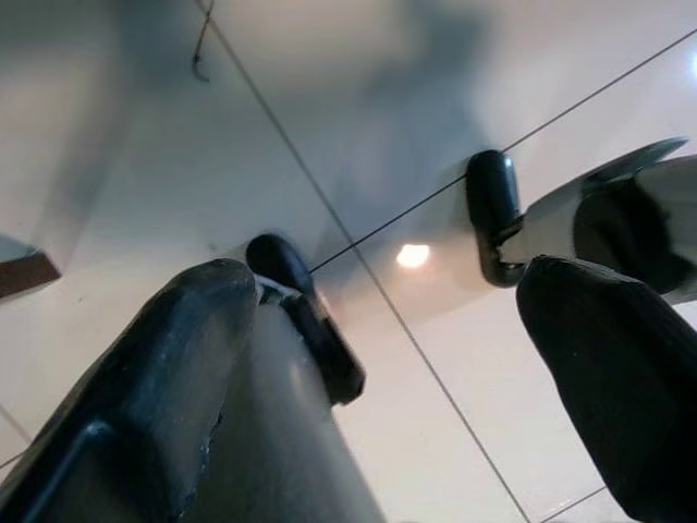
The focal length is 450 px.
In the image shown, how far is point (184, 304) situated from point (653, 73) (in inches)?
28.95

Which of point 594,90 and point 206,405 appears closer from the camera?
point 206,405

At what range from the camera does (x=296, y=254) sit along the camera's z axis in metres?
0.592

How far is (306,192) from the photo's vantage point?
0.589m

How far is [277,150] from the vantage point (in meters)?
0.581

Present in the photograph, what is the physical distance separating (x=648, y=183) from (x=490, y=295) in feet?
1.293

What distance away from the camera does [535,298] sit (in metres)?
0.097

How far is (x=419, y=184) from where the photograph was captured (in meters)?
0.589

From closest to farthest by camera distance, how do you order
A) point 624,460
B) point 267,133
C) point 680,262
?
point 624,460 < point 680,262 < point 267,133

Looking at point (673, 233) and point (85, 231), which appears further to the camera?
point (85, 231)

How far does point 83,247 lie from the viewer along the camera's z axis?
0.581 metres

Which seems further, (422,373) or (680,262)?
(422,373)

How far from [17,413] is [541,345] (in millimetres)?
755

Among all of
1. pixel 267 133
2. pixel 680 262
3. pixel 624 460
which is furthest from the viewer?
pixel 267 133

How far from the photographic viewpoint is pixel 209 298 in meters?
0.076

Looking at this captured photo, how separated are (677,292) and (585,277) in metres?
0.226

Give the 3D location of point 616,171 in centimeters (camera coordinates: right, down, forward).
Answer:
(18.8, -6.4, 31.4)

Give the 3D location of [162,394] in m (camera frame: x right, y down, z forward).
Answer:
(-0.027, 0.019, 0.061)

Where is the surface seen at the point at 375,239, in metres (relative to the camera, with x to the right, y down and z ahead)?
(0.030, -0.032, 0.644)

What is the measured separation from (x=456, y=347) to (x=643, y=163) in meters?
0.412

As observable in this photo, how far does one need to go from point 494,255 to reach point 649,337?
1.856ft

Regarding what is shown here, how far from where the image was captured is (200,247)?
59.1 cm

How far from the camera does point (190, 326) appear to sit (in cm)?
6.9
